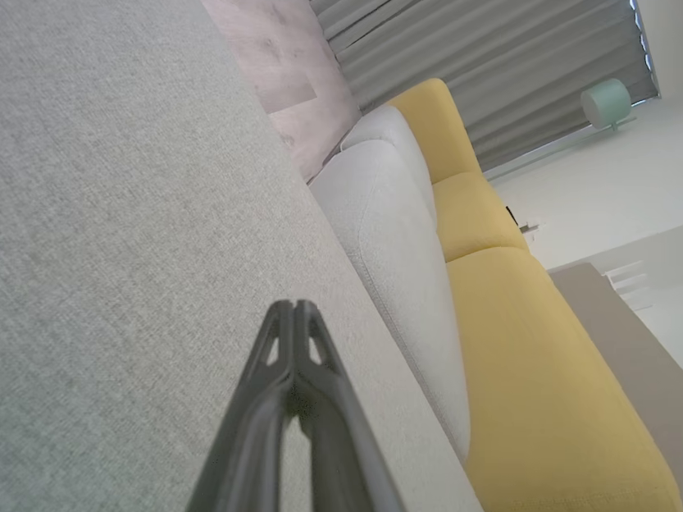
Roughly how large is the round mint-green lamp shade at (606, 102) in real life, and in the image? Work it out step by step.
True size ≈ 28.5 cm
Opposite edges: (597, 84), (616, 123)
Size in pixels = √((616 − 597)² + (123 − 84)²) = 43 px
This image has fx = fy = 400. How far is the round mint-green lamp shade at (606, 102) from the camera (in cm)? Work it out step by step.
Depth = focal length × true size ÷ size in pixels = 400 × 28.5 ÷ 43 = 265.1 cm
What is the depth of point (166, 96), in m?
0.230
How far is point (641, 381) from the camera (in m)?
1.119
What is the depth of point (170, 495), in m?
0.145
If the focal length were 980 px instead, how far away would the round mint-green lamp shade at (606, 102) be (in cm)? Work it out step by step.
Depth = focal length × true size ÷ size in pixels = 980 × 28.5 ÷ 43 = 649.5 cm
